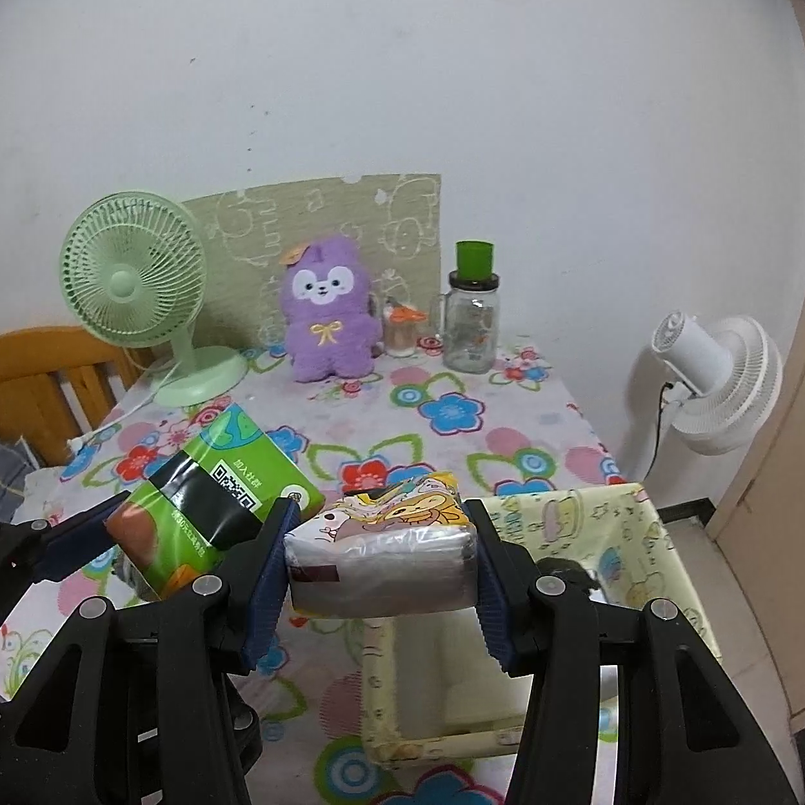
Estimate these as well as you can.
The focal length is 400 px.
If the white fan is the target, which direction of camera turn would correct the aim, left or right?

right

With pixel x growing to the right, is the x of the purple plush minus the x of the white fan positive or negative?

negative

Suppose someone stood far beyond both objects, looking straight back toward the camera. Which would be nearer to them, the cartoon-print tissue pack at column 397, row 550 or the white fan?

the white fan

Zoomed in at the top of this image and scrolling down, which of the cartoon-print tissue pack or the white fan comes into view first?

the white fan

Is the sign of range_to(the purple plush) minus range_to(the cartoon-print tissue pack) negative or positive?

positive

